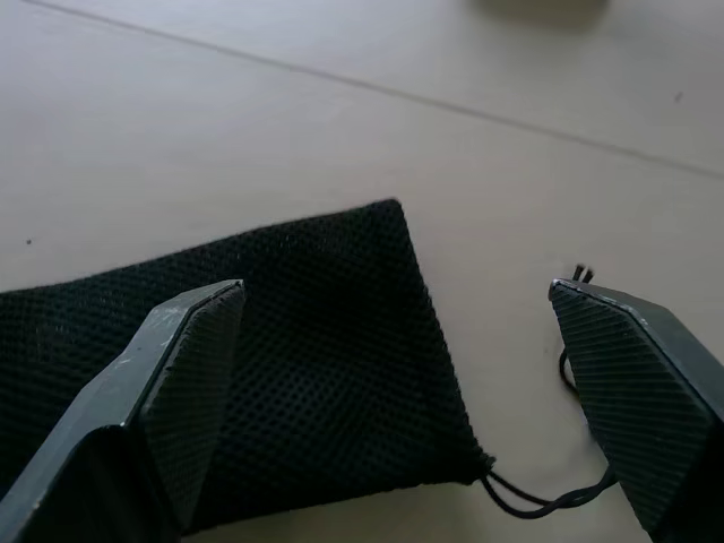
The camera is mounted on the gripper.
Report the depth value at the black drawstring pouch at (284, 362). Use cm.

About 13.0 centimetres.

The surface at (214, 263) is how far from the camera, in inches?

About 5.5 inches.

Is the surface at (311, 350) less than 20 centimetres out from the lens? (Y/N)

Y.

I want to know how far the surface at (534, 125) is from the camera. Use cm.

About 20.6 centimetres.

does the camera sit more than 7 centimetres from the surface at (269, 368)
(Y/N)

Y.

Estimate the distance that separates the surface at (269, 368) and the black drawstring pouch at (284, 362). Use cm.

About 0.4 centimetres.

